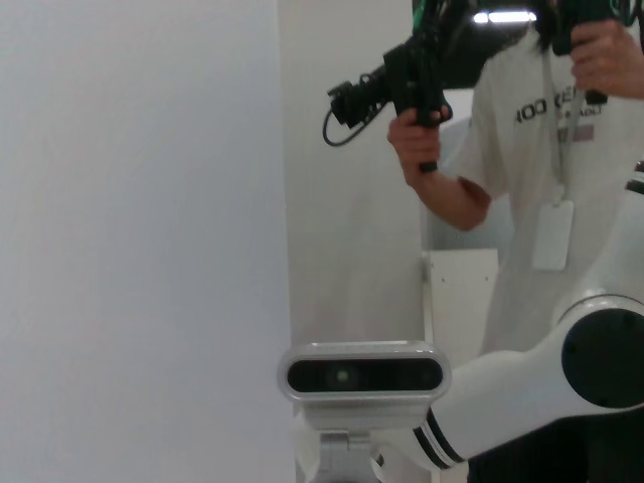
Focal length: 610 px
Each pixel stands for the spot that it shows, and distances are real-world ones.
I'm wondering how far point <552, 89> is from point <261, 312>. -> approximately 585 millimetres
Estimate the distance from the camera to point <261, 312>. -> approximately 781 millimetres
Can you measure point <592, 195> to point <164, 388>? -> approximately 671 millimetres
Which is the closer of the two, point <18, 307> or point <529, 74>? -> point <18, 307>
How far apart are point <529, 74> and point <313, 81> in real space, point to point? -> approximately 923 millimetres
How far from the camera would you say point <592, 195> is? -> approximately 925 millimetres
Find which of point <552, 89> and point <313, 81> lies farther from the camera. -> point <313, 81>
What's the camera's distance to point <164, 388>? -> approximately 758 millimetres
